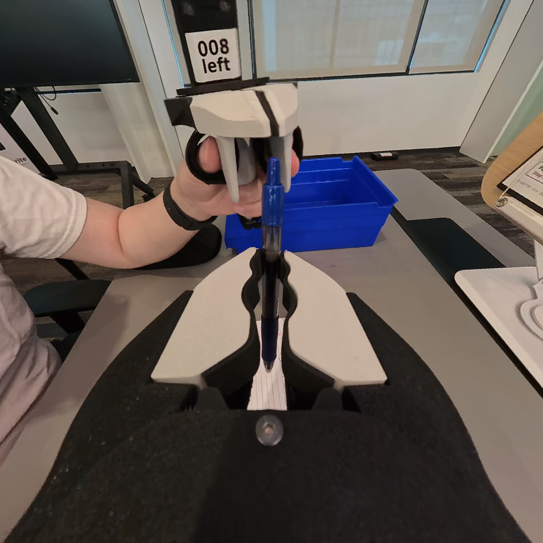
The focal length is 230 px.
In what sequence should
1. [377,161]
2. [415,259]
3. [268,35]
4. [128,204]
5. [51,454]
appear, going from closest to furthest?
[51,454]
[415,259]
[128,204]
[268,35]
[377,161]

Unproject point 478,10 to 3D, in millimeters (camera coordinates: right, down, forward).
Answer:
(1873, -2364, 2060)

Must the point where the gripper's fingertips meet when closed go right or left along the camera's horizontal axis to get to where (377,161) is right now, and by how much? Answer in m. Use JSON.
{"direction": "right", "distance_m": 1.259}

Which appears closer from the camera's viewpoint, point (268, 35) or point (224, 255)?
point (224, 255)

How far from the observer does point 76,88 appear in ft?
7.15

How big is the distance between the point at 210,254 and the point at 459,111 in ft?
11.63

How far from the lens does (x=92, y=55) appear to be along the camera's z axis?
1.11m

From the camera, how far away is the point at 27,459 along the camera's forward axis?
0.762 ft

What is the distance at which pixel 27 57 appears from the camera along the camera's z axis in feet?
3.56

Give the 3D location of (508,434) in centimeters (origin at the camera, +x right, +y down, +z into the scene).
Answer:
(24.1, 16.6, 23.1)

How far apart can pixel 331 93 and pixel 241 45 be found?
0.96 metres

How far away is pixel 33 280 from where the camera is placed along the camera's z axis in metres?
1.46

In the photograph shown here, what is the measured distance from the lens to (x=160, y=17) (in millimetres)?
1895

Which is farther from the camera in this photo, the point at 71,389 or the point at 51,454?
the point at 71,389

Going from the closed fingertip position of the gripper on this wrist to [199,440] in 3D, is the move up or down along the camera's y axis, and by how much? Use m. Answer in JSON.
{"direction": "down", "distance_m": 0.045}

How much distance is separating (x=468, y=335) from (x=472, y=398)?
87mm

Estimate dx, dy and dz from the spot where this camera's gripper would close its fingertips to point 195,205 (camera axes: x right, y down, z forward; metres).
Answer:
(-0.081, -0.061, 0.103)

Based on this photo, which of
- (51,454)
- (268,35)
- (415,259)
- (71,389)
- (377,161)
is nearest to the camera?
(51,454)

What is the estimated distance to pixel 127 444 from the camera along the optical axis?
4.6 cm

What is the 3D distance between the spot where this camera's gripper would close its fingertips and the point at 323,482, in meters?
0.11

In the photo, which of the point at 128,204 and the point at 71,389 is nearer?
the point at 71,389

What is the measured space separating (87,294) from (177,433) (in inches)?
24.50

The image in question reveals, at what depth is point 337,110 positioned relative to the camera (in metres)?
2.46

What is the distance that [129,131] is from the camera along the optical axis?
2.22 metres

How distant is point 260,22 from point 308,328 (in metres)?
2.95

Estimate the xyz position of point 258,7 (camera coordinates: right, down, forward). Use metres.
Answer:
(-0.113, -2.266, 1.953)

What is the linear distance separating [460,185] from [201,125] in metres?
2.89
